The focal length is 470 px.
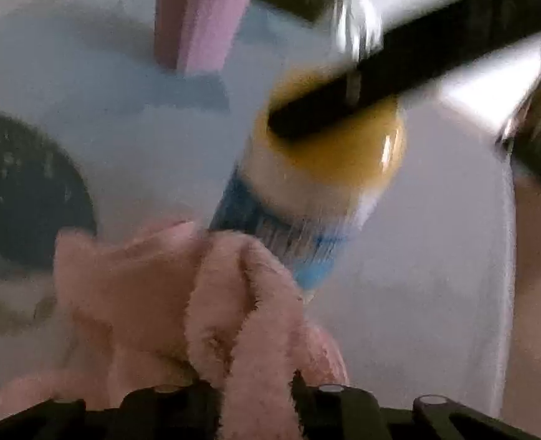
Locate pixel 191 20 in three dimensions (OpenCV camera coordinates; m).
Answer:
(-0.055, -0.143, 0.309)

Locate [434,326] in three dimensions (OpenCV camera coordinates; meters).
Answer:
(0.099, 0.063, 0.264)

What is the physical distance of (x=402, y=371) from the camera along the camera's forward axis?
237 mm

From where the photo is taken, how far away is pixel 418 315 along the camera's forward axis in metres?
0.266

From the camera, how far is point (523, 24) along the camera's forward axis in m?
0.088

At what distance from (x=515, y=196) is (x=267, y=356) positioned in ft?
6.723

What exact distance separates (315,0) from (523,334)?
50.41 inches

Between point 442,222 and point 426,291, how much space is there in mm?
71

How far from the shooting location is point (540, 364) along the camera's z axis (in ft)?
4.291

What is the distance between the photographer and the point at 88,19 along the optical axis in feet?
1.232

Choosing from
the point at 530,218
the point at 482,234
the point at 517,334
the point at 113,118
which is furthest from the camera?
the point at 530,218

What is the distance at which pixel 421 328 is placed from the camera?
0.261m

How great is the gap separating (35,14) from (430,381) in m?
0.433

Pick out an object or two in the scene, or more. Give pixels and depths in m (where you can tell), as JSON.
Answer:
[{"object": "yellow lid", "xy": [335, 146], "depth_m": 0.163}, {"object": "fluffy pink cloth", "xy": [191, 308]}]

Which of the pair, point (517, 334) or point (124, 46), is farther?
point (517, 334)

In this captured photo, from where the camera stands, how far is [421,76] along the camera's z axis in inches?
4.43

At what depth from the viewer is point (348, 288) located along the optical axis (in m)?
0.263

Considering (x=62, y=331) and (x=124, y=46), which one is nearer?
(x=62, y=331)
